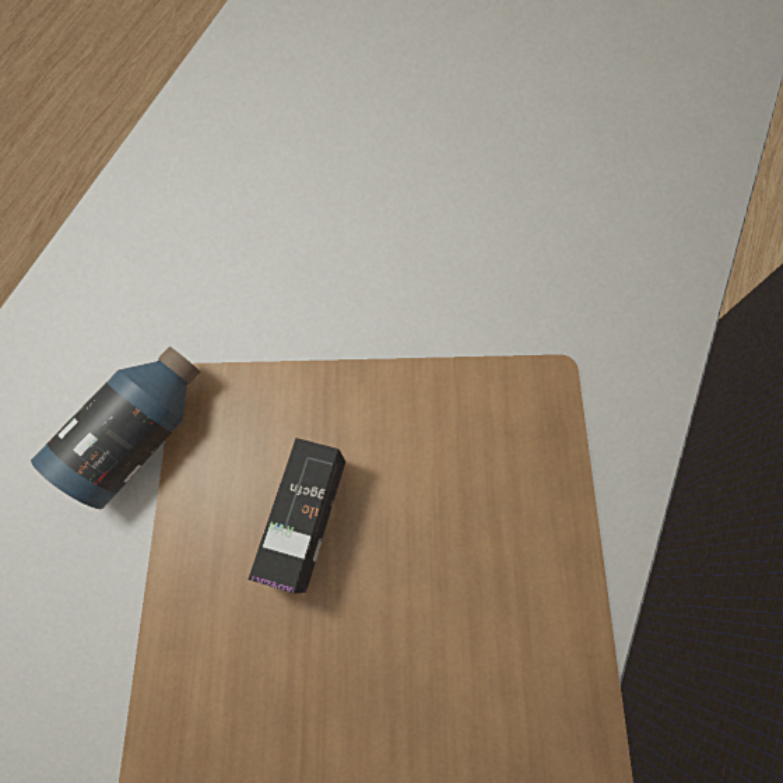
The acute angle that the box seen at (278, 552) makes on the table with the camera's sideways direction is 75 degrees.
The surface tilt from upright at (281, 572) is 90 degrees.
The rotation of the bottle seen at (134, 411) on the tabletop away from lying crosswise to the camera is 53 degrees.
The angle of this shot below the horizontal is 70 degrees.
